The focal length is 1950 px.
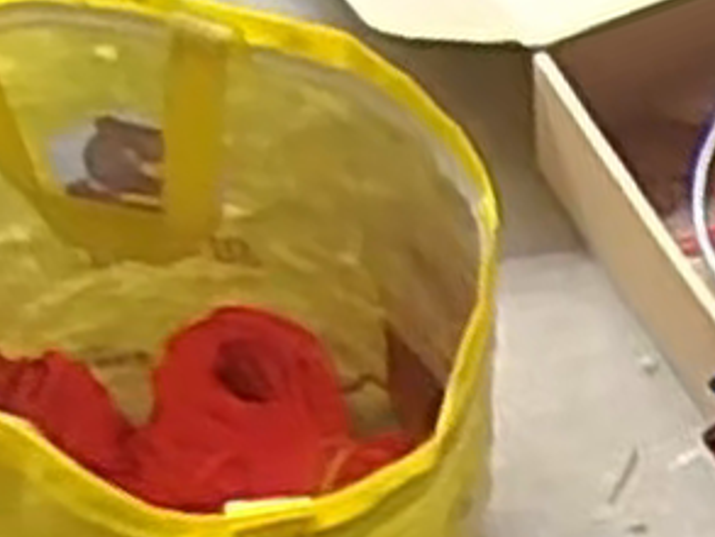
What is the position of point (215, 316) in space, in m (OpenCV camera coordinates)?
(-0.060, 0.020, 0.833)

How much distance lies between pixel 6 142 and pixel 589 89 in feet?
0.921

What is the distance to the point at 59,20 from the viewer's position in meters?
0.691

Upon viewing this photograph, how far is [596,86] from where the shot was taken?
884mm

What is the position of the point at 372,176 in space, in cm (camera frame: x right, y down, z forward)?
(0.5, -3.2, 69.2)

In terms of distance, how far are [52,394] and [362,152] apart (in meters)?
0.203

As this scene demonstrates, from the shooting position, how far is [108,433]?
823 millimetres

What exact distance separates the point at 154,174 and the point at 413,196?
0.132m

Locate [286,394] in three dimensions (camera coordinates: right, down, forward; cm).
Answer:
(-3.0, 5.3, 82.8)

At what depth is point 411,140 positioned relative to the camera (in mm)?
654

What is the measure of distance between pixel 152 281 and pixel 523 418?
0.567 feet

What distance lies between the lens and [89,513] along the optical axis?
55.6 cm

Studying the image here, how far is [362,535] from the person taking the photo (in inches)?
22.67

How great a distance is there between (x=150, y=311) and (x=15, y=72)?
0.507 ft

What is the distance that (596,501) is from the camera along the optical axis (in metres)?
0.826

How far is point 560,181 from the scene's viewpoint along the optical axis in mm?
914

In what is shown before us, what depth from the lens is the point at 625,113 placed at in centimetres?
89.5
